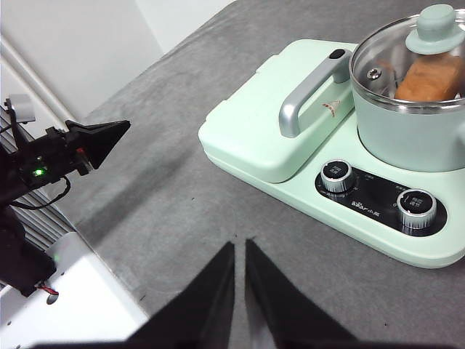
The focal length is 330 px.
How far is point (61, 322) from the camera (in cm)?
44.1
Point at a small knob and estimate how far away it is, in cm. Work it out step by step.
Location: (417, 203)
Edges: (416, 189), (416, 228)
Size in the image = 228 − 189 = 39 px
True size ≈ 3.7 cm
Depth = focal length × true size ÷ size in the image = 330 × 3.7 ÷ 39 = 31.3 cm
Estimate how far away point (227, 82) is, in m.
0.704
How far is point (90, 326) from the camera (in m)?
0.422
